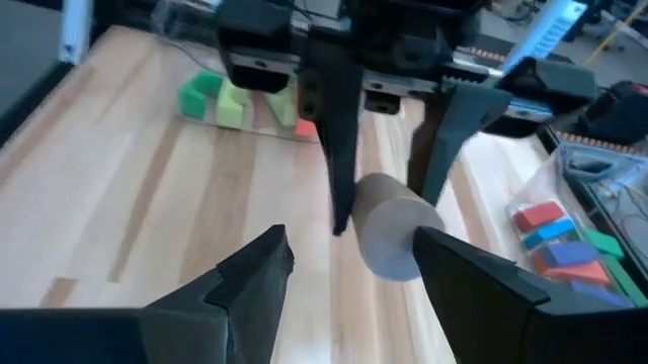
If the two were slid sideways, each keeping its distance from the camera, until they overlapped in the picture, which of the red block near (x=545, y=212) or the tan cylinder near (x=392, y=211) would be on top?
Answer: The tan cylinder.
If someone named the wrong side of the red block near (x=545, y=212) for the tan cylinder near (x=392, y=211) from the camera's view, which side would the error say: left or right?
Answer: Right.
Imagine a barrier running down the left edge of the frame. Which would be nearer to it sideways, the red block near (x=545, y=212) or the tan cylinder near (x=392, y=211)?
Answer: The tan cylinder.
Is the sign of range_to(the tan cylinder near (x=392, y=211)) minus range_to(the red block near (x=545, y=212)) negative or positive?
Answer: Negative.
